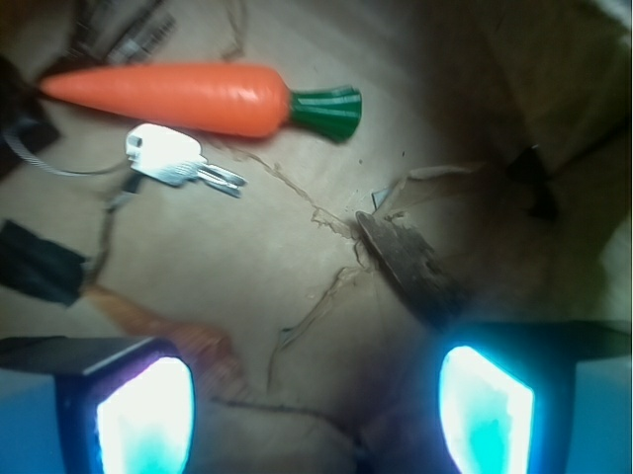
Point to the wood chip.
column 410, row 263

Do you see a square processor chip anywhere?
No.

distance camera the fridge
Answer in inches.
Not in the image.

